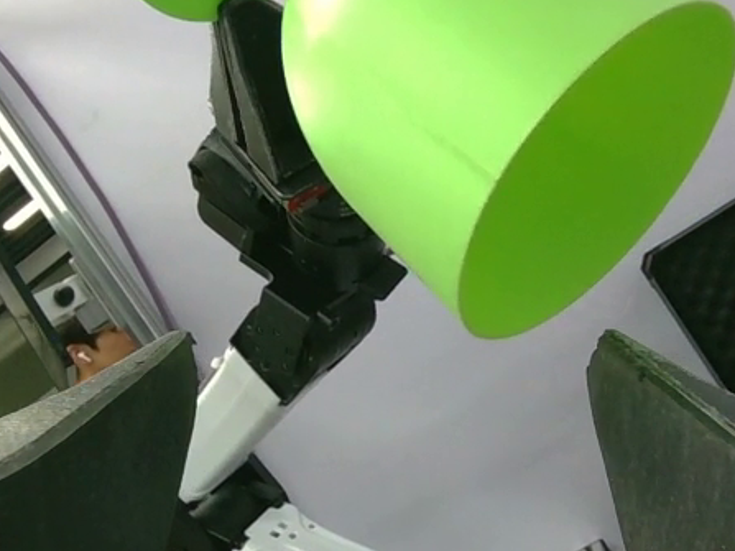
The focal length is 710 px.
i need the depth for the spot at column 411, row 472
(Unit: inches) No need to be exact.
33
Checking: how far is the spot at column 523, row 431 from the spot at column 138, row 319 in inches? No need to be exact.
18
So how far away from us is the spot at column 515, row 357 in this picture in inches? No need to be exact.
31
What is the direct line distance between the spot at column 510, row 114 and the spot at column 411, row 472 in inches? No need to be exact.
30
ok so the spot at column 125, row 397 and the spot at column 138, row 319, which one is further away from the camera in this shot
spot at column 138, row 319
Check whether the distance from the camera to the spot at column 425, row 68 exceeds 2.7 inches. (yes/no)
yes
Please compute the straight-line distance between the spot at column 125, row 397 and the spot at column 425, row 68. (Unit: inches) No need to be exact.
3
